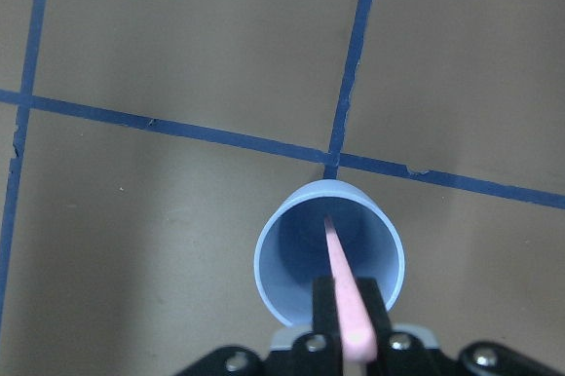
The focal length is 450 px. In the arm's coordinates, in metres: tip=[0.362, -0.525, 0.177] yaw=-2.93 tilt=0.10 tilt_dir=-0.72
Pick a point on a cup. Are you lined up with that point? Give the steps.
Cup: pixel (363, 220)
Going straight down, the gripper lands at: (342, 218)
Offset right in the picture ≈ 0.016 m
Offset up in the picture ≈ 0.000 m
Picture right, in the arm's axes = (cos(yaw), sin(yaw)) = (cos(-2.93), sin(-2.93)) = (-0.978, -0.210)
Picture up, in the arm's axes = (-sin(yaw), cos(yaw)) = (0.210, -0.978)
Move = offset right × picture right + offset up × picture up = 0.016 × (-0.978, -0.210) + 0.000 × (0.210, -0.978) = (-0.016, -0.003) m
New position = tip + move = (0.362, -0.525) + (-0.016, -0.003) = (0.346, -0.528) m
Length of the move = √((-0.016)² + (-0.003)²) = 0.016 m
Lined up (within 0.02 m)? 0.016 < 0.02, so yes
